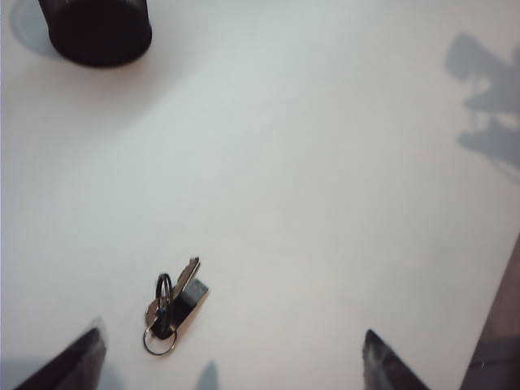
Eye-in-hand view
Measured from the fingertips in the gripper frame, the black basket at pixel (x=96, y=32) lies 14 cm left, 5 cm up and 27 cm forward.
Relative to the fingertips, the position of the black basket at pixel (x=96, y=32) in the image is higher.
